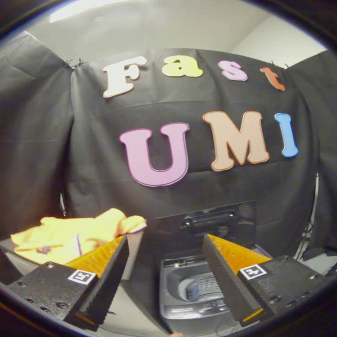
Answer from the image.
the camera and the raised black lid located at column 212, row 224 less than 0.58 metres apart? yep
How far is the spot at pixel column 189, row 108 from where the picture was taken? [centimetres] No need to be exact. 68 centimetres
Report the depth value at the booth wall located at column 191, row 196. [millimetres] 673 millimetres
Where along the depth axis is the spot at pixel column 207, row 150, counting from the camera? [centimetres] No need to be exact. 67 centimetres
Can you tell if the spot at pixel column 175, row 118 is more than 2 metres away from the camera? nope
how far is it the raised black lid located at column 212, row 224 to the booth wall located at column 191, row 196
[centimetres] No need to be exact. 24 centimetres
